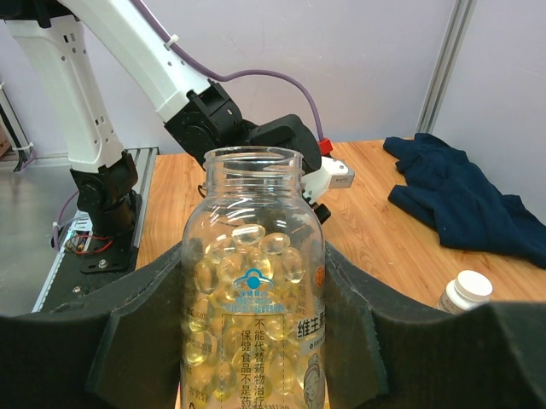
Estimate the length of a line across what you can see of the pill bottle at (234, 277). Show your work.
Real size ≈ 4.5 cm
Edges: (183, 277), (323, 277)
Size in the image = 323 − 183 = 140 px
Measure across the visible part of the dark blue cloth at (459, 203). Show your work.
Real size ≈ 42.5 cm
Edges: (384, 142), (533, 264)
Size in the image = √((533 − 384)² + (264 − 142)²) = 193 px
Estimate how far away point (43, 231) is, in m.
0.579
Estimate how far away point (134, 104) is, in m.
0.766
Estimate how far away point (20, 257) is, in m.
0.529
